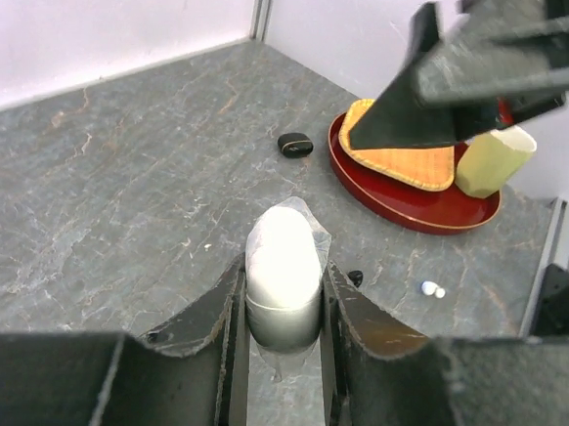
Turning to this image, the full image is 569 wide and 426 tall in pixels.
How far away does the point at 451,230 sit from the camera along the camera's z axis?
0.537m

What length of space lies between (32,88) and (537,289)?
0.783 m

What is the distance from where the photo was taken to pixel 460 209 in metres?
0.599

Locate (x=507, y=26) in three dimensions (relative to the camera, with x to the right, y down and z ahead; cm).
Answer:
(9.3, -7.8, 15.7)

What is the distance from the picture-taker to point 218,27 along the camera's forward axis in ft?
2.650

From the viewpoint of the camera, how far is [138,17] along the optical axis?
0.647 m

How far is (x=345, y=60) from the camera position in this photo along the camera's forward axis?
2.666ft

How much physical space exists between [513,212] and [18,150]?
0.743m

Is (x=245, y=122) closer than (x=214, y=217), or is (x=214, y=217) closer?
(x=214, y=217)

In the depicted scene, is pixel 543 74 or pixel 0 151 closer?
pixel 543 74

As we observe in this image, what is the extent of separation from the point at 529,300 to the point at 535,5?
0.461 m

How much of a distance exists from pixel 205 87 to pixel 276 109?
5.14 inches

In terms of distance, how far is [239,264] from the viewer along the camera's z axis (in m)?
0.138

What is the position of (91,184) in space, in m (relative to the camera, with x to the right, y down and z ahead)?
(-0.237, -0.035, 0.473)

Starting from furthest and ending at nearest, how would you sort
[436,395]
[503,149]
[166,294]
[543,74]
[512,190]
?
[512,190]
[503,149]
[166,294]
[543,74]
[436,395]

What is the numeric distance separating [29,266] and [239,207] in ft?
0.774

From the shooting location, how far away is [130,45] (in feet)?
2.187

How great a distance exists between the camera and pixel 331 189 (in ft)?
1.870

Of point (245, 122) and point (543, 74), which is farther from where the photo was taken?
point (245, 122)

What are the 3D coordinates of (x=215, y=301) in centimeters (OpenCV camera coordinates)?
(-1.8, 2.3, 10.0)

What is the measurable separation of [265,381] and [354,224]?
0.251m

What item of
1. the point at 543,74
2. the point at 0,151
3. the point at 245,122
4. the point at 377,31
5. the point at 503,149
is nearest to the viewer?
the point at 543,74

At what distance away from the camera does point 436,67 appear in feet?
0.506
